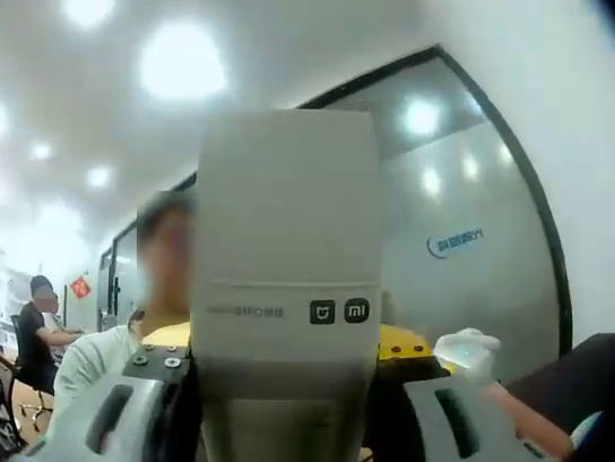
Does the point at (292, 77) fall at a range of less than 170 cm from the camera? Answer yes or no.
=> Yes
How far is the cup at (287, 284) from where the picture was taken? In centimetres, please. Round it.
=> It's 7 cm away.
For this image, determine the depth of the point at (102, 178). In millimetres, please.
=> I'd estimate 1608 mm.
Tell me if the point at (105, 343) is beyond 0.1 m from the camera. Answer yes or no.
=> Yes
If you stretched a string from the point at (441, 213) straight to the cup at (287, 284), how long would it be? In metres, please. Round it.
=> ~0.96 m
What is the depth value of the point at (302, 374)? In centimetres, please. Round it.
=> 7 cm from the camera.
